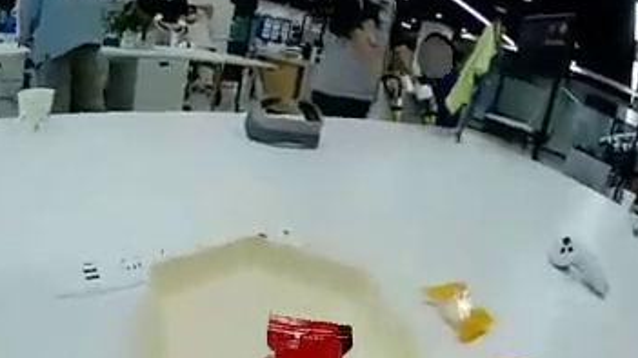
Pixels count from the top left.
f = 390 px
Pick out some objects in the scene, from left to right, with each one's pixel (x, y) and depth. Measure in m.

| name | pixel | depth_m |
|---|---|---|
| white paper cup | [35, 104] | 0.550 |
| yellow candy packet | [468, 320] | 0.335 |
| computer monitor | [544, 42] | 1.578 |

